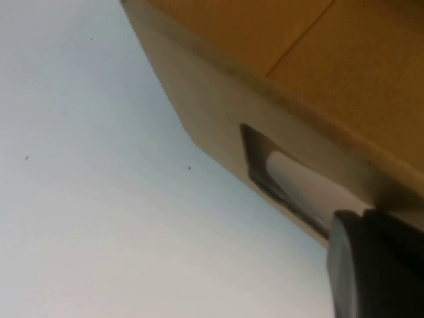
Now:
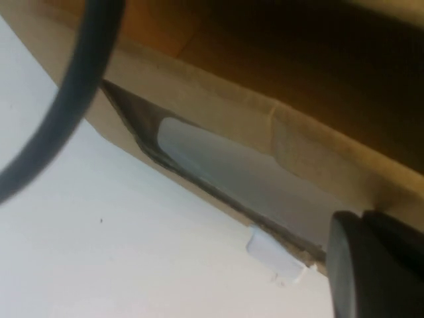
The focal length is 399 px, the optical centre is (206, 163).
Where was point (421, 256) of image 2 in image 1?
on the gripper
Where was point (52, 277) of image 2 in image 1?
[137, 220]
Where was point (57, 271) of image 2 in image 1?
[143, 214]
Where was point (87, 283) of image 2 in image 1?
[174, 231]
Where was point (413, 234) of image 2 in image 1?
on the gripper
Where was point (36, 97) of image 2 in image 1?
[121, 36]
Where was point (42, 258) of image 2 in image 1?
[127, 199]
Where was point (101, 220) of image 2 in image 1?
[190, 170]
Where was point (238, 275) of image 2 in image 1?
hidden
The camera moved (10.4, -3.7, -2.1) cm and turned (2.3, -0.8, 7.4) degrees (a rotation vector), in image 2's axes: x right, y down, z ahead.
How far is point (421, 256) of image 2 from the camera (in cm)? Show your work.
In image 1: it moves with the camera, so can't triangulate
Estimated depth ≈ 8.6 cm
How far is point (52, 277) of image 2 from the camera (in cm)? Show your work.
In image 1: (137, 220)
Lens distortion: small
Corrected for the turn = (137, 220) rotated by (-2.3, 0.8, -7.4) degrees = (151, 244)
Disparity in x = 151 - 52 = 99 px
Pixels from centre = 151 - 206 = -55 px
Depth = (focal length · move right - pixels from centre · move ahead) / disparity = (399 · 10.4 - (-55) · (-2.1)) / 99 = (4149.6 - 115.5) / 99 = 4034.1 / 99 = 40.7 cm
